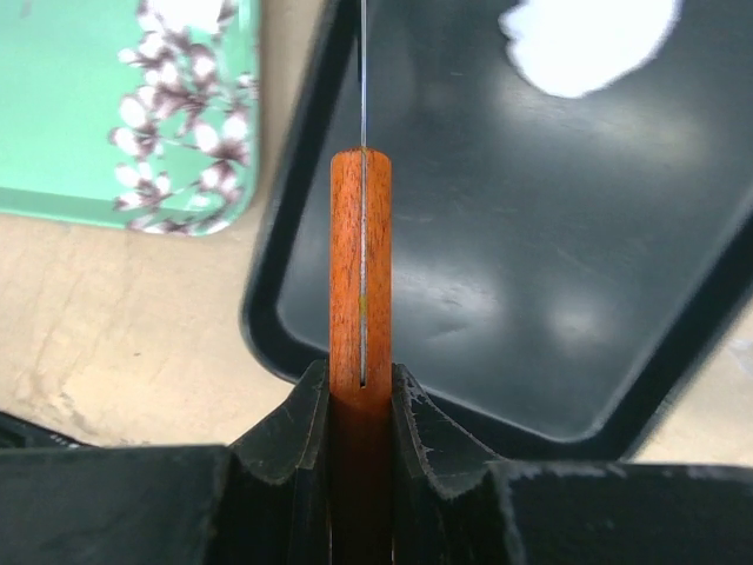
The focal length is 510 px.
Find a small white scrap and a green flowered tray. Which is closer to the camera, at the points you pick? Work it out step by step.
Small white scrap: pixel (584, 41), depth ≈ 22.8 cm
Green flowered tray: pixel (61, 111), depth ≈ 28.8 cm
Depths: 22.8 < 28.8
Answer: small white scrap
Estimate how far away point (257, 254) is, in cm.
29.1
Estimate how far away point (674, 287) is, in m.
0.270
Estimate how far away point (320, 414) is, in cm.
10.1
